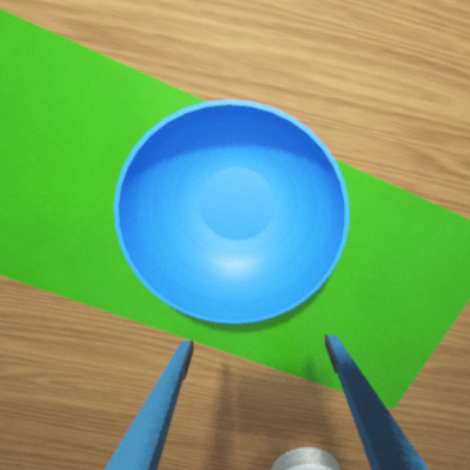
Q: Fingertips to the bowl at pixel x=232, y=211: how far? I need it in cm. Round it.
A: 15
Q: gripper-frame offset to the surface at x=415, y=421? I need it in cm. Round it. Count left and up and forward as positive.
A: -19, -24, 16
Q: What left-right and up-down translation of the end effector aligns it with the surface at x=25, y=440, leaving depth alone? I need it in cm. Round it. Use signs: + is left and up.
A: 28, -26
